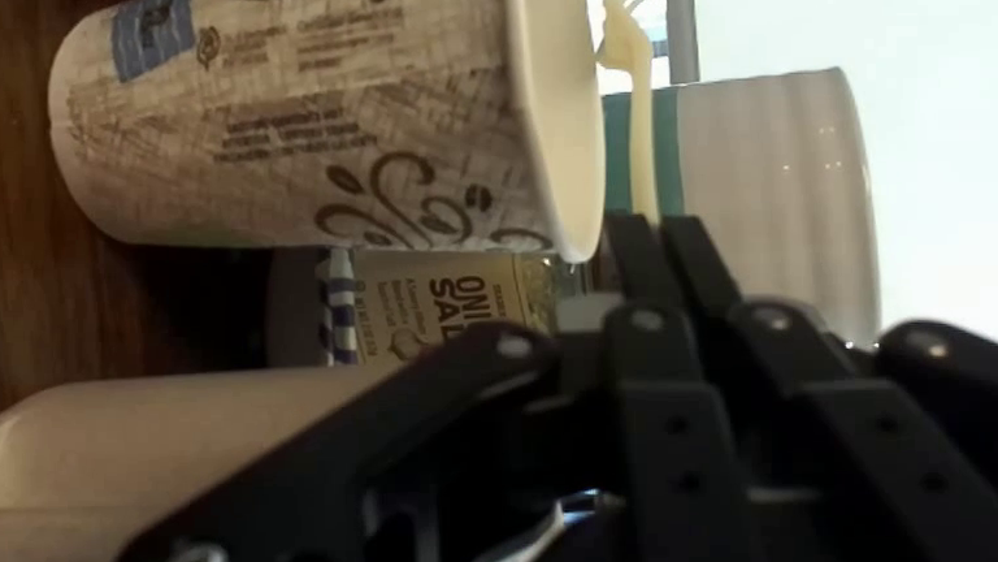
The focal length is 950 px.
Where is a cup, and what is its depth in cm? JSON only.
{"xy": [333, 96], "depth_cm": 19.0}
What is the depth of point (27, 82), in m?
0.217
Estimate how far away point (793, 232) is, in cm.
37.6
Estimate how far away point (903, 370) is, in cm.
11.8
